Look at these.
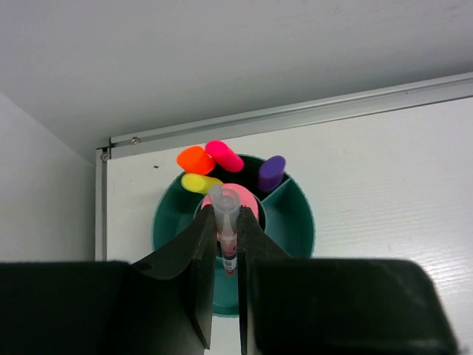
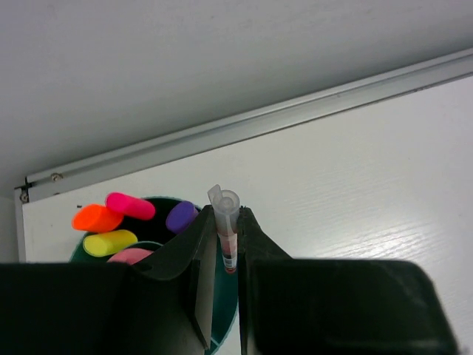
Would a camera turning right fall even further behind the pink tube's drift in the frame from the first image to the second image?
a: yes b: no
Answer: a
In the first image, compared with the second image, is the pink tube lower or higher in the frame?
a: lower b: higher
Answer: b
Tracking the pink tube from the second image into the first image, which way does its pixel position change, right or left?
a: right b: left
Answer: a
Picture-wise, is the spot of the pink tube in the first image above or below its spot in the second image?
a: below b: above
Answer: b
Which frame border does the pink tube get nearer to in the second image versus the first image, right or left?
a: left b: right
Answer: a
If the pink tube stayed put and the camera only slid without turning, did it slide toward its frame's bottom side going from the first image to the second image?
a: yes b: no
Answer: b
